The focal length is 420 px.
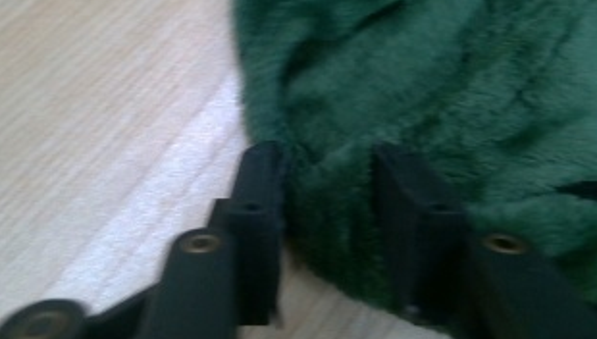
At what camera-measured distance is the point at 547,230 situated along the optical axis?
0.310 feet

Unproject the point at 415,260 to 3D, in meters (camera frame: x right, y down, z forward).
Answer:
(0.020, 0.016, 0.074)

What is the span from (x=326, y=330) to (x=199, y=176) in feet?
0.170

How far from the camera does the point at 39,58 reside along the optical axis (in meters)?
0.106

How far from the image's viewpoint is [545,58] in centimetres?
10.1

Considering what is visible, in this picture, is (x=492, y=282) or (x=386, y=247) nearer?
(x=492, y=282)

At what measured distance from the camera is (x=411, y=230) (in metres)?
0.075

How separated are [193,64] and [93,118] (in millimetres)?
30

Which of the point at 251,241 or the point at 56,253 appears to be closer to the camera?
the point at 251,241

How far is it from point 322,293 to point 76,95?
82 millimetres

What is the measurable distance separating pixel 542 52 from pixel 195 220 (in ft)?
0.312

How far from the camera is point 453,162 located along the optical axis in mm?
98

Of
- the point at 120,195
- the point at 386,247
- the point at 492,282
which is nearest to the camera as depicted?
the point at 492,282

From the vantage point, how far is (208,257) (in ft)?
0.217

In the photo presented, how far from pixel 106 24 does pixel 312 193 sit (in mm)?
73

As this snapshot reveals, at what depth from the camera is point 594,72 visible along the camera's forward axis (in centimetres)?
10.1

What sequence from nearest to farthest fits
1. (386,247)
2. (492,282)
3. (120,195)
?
(492,282) → (386,247) → (120,195)

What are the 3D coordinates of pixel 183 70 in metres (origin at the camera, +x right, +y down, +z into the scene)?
(-0.031, -0.027, 0.111)

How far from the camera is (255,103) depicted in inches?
3.85

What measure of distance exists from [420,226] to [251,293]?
32 mm

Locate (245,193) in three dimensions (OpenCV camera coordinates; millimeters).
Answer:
(-10, 4, 76)

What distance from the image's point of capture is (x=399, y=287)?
80mm
